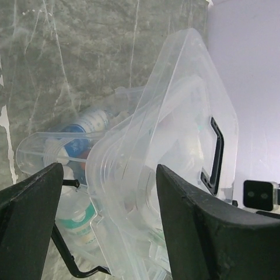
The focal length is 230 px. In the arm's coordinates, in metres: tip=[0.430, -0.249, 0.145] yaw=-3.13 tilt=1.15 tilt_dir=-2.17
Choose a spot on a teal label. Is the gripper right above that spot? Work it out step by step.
Teal label: at (78, 217)
Spot straight below the gripper: (103, 168)
Error right in the image ~ 0.045 m, after correcting for the viewing angle (in raw pixels, the point is left of the landing spot)
Error up in the image ~ -0.066 m
Image right, in the arm's axes = (cos(yaw), sin(yaw)) = (cos(-3.13), sin(-3.13)) = (-1.000, -0.012)
Image up, in the arm's axes = (-sin(yaw), cos(yaw)) = (0.012, -1.000)
Move = error right * image right + error up * image up = 0.045 * (-1.000, -0.012) + (-0.066) * (0.012, -1.000) = (-0.046, 0.065) m
Goal = tip + move = (0.430, -0.249) + (-0.046, 0.065) = (0.384, -0.184) m
Distance to move = sqrt((-0.046)**2 + 0.065**2) = 0.080 m
Lined up (within 0.02 m)? 0.080 >= 0.02, so no
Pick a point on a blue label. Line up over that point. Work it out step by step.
Blue label: at (80, 125)
Spot straight below the gripper: (103, 168)
Error right in the image ~ 0.063 m, after correcting for the viewing angle (in raw pixels, the point is left of the landing spot)
Error up in the image ~ 0.035 m
Image right, in the arm's axes = (cos(yaw), sin(yaw)) = (cos(-3.13), sin(-3.13)) = (-1.000, -0.012)
Image up, in the arm's axes = (-sin(yaw), cos(yaw)) = (0.012, -1.000)
Move = error right * image right + error up * image up = 0.063 * (-1.000, -0.012) + 0.035 * (0.012, -1.000) = (-0.063, -0.036) m
Goal = tip + move = (0.430, -0.249) + (-0.063, -0.036) = (0.367, -0.285) m
Distance to move = sqrt((-0.063)**2 + (-0.036)**2) = 0.073 m
Lined up before the move (within 0.02 m)? 0.073 >= 0.02, so no
